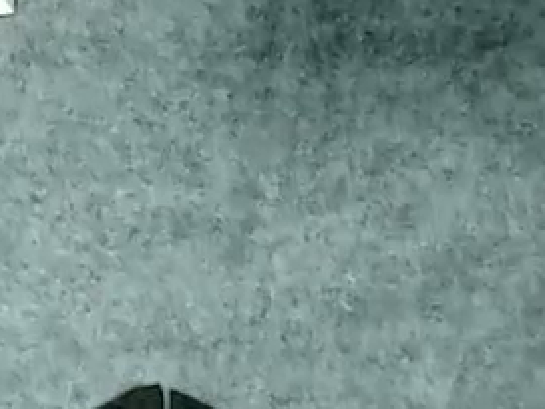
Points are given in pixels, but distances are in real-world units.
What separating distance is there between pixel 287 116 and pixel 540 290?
0.068 metres

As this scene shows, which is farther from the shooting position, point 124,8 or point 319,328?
point 319,328

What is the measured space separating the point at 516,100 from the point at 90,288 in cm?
9.7

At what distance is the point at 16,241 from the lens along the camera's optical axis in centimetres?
18.9

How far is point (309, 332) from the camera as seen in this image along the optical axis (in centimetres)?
19.8

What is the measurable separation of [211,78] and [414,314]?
2.68 inches

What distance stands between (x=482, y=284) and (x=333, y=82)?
0.056 m

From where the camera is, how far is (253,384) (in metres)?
0.202

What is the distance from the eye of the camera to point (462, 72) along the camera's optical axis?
184 mm

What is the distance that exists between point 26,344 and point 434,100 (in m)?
0.102

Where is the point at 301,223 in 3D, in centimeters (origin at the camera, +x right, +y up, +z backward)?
(0.6, -0.4, -19.1)

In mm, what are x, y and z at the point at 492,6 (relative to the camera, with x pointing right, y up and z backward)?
(42, 38, -180)

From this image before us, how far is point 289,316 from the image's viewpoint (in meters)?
0.197

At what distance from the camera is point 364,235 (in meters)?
0.192

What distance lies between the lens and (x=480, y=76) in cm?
18.4

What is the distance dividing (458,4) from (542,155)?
3.6cm

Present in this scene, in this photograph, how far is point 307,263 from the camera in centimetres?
19.4

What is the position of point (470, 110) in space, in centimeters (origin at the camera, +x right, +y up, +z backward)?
(4.0, 1.9, -18.6)

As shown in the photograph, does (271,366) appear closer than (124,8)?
No

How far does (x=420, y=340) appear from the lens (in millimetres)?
200
